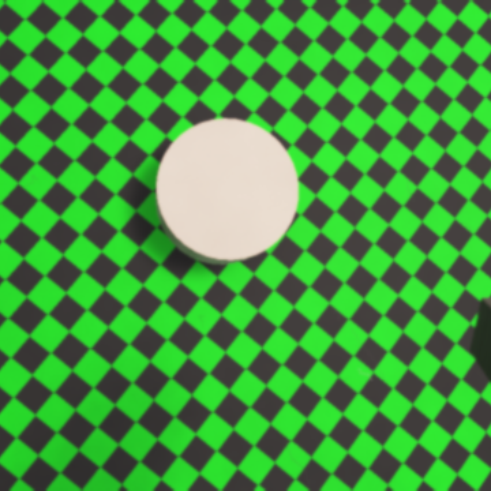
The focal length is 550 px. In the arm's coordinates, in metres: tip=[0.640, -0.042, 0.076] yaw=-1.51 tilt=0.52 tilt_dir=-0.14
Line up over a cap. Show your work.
Cap: pixel (225, 191)
Spot straight below the gripper: (180, 311)
Error right in the image: about 0.015 m
Error up in the image: about 0.043 m
Image right, in the arm's axes = (cos(yaw), sin(yaw)) = (cos(-1.51), sin(-1.51)) = (0.061, -0.998)
Image up, in the arm's axes = (-sin(yaw), cos(yaw)) = (0.998, 0.061)
Move = error right * image right + error up * image up = 0.015 * (0.061, -0.998) + 0.043 * (0.998, 0.061) = (0.044, -0.012) m
Goal = tip + move = (0.640, -0.042) + (0.044, -0.012) = (0.684, -0.054) m
Distance to move = sqrt(0.044^2 + (-0.012)^2) = 0.046 m
Lined up already (within 0.02 m)? 0.046 >= 0.02, so no
